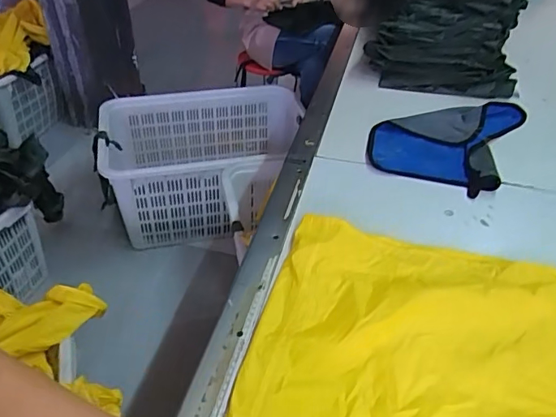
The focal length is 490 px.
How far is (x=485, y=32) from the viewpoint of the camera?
1.272m

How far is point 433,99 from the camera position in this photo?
1.186 m

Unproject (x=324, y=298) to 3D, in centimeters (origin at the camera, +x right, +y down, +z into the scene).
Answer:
(6.0, 11.7, 64.4)

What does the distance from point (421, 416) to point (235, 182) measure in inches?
53.14

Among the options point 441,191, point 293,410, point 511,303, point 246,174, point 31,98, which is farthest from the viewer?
point 31,98

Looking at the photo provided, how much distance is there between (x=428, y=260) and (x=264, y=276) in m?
0.241

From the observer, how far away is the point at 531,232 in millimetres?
792

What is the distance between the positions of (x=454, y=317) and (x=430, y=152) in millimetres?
428

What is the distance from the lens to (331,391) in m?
0.541

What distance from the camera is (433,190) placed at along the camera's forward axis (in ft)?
2.872

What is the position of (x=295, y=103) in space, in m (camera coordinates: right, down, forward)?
(0.085, -0.502, 2.355)

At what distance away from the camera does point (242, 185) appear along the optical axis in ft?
5.973

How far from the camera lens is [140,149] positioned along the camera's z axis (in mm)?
2255

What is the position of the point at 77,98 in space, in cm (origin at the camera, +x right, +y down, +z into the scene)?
(-99.3, -54.4, 241.6)

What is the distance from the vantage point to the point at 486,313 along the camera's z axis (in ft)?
2.088

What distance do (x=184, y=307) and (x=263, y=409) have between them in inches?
67.92

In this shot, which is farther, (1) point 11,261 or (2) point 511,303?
(1) point 11,261

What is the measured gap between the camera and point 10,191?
141.8cm

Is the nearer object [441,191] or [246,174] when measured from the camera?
[441,191]

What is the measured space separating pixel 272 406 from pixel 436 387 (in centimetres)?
18.5

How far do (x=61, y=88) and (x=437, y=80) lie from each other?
6.310 feet

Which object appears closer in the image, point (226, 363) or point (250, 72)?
point (226, 363)

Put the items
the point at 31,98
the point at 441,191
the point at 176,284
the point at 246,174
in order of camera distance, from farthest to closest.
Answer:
the point at 31,98 > the point at 176,284 > the point at 246,174 > the point at 441,191
